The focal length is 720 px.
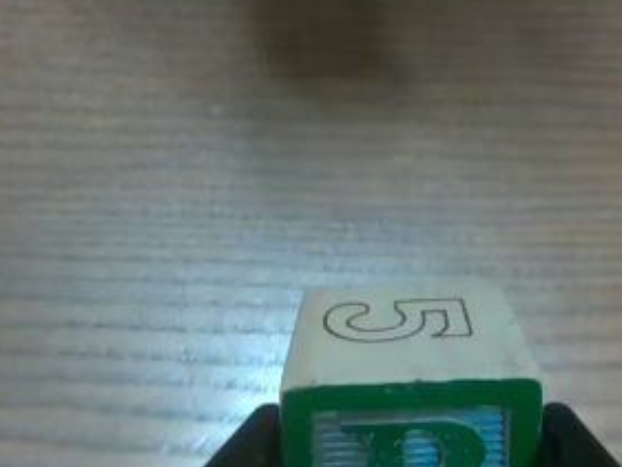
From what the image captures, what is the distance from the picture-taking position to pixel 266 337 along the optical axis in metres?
0.197

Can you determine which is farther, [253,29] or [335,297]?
[253,29]

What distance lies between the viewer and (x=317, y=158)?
7.41 inches

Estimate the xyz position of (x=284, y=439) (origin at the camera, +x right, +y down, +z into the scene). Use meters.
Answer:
(-0.003, 0.023, 0.084)

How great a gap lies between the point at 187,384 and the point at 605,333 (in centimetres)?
11.6

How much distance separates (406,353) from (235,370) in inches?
4.63

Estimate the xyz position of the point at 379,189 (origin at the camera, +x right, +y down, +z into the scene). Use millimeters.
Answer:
(18, -12, 190)

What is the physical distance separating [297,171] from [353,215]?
0.019 metres

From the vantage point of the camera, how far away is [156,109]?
0.612 ft

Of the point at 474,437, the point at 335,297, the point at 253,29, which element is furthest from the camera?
the point at 253,29

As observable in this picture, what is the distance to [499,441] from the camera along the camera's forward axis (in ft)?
0.270

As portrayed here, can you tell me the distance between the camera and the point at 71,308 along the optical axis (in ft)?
0.643

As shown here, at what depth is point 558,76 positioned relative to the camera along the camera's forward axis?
18.3 centimetres

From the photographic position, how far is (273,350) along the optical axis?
198mm

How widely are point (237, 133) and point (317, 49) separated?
0.098ft

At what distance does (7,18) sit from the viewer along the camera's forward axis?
0.183 meters

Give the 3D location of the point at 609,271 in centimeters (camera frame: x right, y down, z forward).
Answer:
(8.3, 1.1, 19.3)

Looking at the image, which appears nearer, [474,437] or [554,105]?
[474,437]

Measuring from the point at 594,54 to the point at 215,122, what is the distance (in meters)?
0.101

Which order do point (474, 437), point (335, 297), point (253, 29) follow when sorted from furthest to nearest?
1. point (253, 29)
2. point (335, 297)
3. point (474, 437)

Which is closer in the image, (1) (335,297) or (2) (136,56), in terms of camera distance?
(1) (335,297)

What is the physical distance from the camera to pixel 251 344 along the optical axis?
0.197 metres

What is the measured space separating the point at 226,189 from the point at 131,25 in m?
0.047
